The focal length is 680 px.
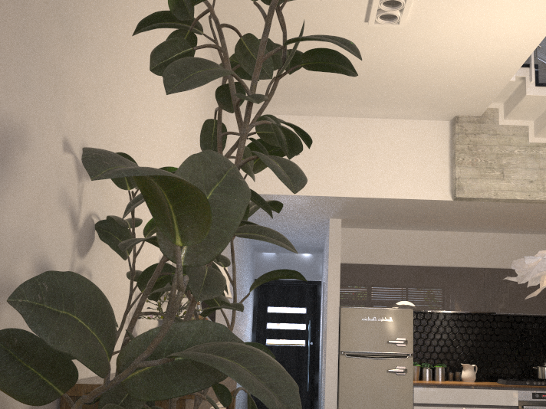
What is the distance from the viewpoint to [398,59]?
5.37m

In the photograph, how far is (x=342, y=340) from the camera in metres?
7.55

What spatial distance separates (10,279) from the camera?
1.88 m

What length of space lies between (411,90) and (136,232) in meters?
3.54

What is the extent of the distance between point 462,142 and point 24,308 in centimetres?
612

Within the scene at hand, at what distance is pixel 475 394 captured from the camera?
7.46 meters

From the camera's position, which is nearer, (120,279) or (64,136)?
(64,136)

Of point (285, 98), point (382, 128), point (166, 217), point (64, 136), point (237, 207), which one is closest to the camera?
point (166, 217)

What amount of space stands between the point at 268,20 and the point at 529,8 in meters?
3.64

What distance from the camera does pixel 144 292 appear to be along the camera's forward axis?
1767 millimetres

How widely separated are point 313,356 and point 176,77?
10175mm

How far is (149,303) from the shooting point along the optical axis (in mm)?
3544

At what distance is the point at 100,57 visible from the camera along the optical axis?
2601 mm

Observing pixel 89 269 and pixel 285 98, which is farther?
pixel 285 98

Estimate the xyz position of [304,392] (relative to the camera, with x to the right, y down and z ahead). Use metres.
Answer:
(0.52, 3.04, 10.91)

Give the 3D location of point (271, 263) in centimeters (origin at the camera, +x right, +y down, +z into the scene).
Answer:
(-3, 98, 1122)

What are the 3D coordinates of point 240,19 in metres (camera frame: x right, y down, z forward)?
(-0.23, -1.31, 4.85)

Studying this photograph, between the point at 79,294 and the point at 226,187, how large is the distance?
0.29 metres

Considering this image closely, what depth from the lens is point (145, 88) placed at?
3.32 m

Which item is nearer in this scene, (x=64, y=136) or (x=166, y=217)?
(x=166, y=217)

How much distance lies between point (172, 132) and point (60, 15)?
1.85m

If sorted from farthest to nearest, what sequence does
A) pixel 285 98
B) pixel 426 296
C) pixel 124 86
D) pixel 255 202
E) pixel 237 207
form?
pixel 426 296 > pixel 285 98 > pixel 124 86 > pixel 255 202 > pixel 237 207

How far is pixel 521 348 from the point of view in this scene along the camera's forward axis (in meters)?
8.11
